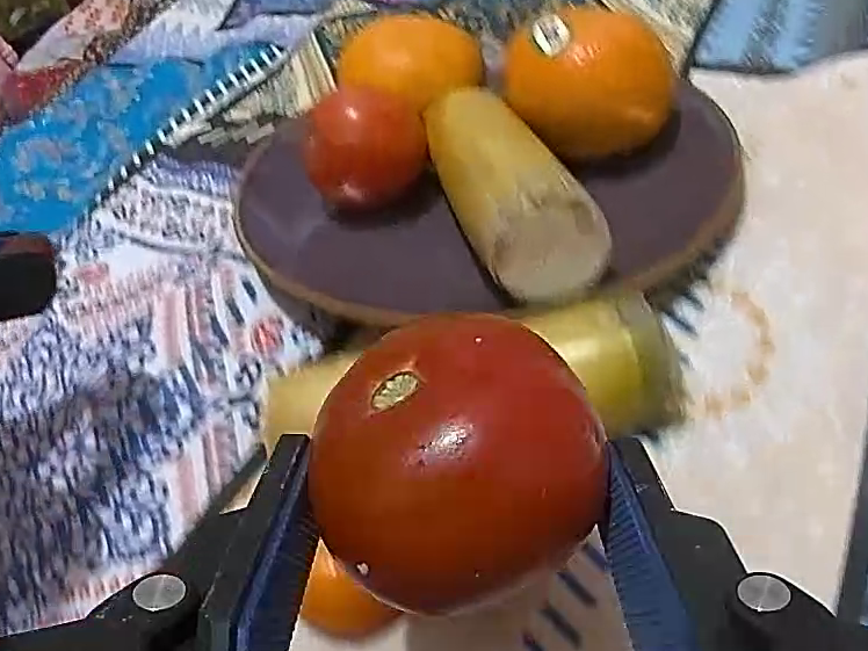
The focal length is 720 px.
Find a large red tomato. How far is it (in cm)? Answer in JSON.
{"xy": [458, 448], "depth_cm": 9.5}
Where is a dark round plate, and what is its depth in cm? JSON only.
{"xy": [393, 265], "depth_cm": 24.8}
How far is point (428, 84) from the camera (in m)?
0.279
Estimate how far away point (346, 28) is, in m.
0.403
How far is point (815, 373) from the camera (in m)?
0.186
